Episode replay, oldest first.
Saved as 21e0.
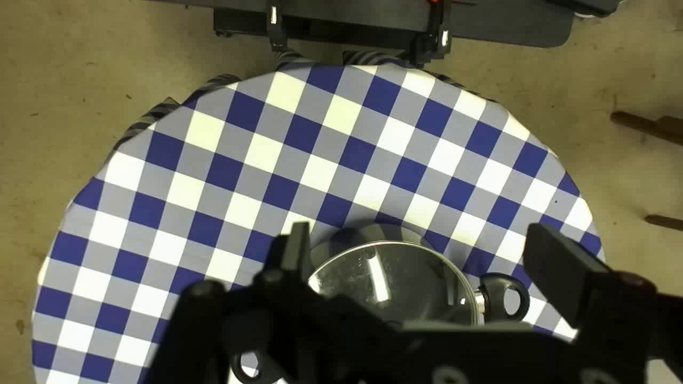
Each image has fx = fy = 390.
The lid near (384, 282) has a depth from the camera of 59 cm.
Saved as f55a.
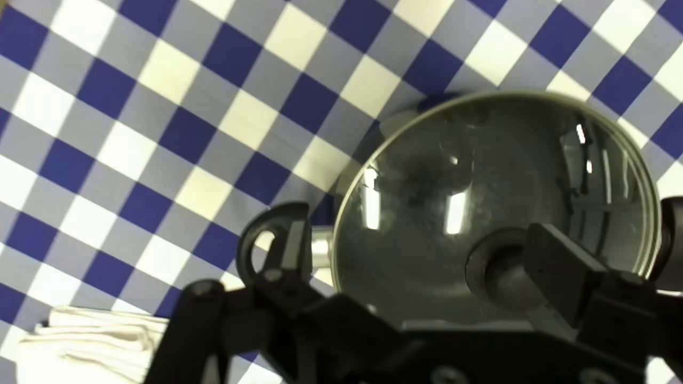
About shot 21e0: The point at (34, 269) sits 124 cm from the camera.
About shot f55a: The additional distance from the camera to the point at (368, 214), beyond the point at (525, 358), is 30 cm.
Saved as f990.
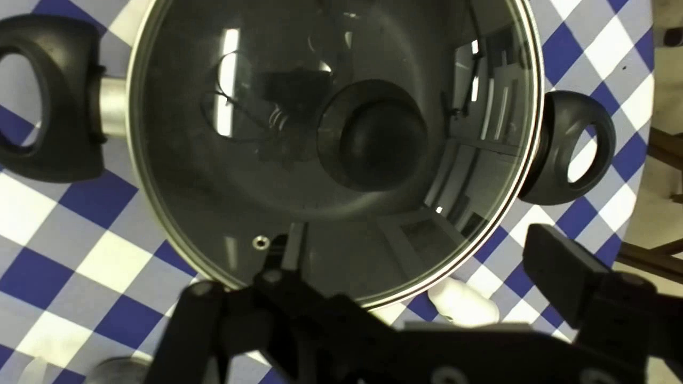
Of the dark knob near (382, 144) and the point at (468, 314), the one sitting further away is the point at (468, 314).
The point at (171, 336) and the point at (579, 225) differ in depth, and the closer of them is the point at (171, 336).
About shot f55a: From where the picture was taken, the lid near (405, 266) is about 41 cm away.
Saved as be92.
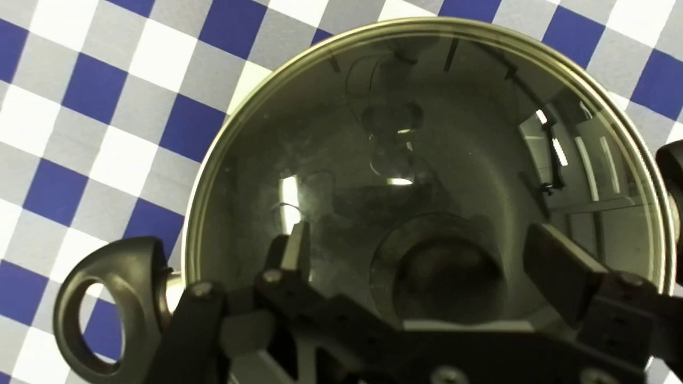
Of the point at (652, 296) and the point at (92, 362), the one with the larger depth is the point at (92, 362).
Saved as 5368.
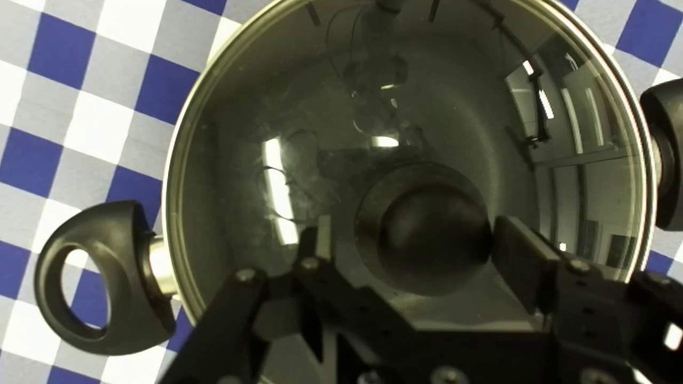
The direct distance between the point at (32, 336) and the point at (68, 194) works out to 12 cm.
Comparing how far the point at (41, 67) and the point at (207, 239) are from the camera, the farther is the point at (41, 67).
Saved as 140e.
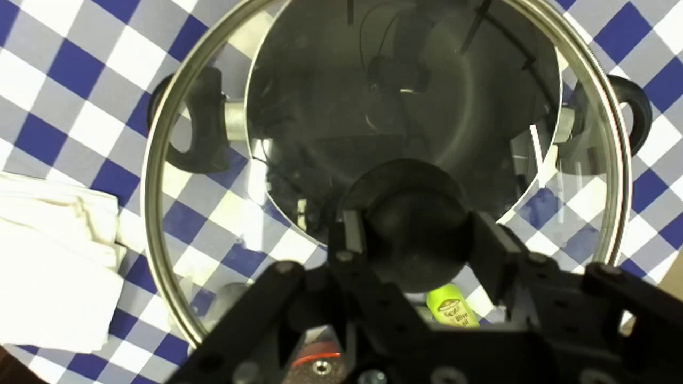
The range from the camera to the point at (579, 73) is 20 cm.
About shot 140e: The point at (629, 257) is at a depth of 49 cm.
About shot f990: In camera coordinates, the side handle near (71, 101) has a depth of 19 cm.
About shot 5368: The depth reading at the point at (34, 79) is 29 cm.
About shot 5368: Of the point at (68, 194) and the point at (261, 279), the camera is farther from the point at (68, 194).
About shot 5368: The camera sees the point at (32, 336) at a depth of 31 cm.
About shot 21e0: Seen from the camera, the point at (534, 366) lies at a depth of 9 cm.
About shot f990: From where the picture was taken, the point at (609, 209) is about 45 cm away.
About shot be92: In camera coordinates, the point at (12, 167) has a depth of 31 cm.
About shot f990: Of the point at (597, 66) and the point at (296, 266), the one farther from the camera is the point at (597, 66).
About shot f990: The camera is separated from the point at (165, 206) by 23 cm.
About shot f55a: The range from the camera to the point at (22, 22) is 34 cm.
